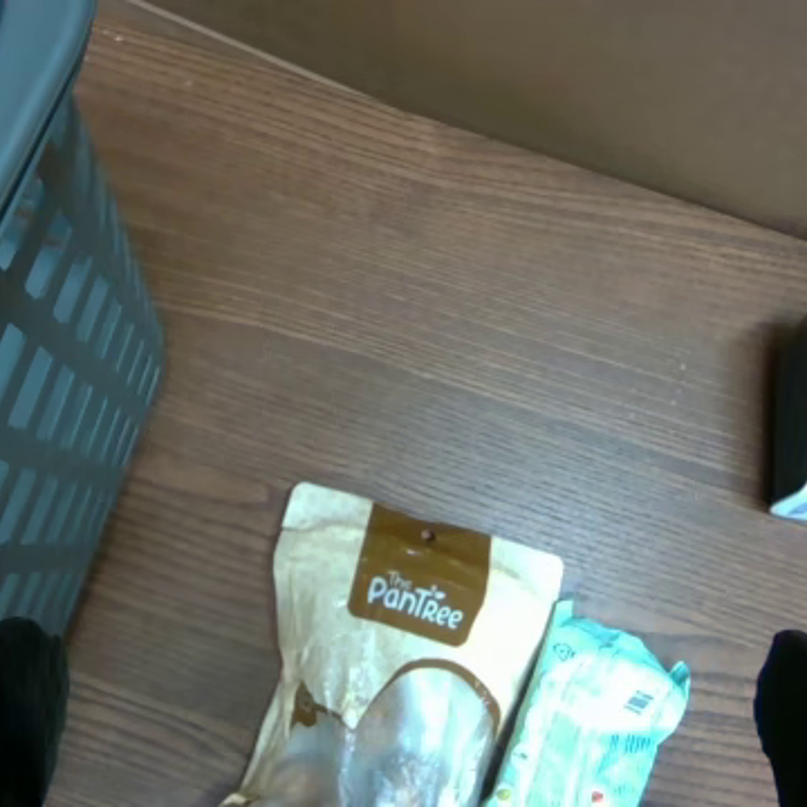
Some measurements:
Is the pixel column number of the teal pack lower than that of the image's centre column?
No.
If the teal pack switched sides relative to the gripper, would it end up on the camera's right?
No.
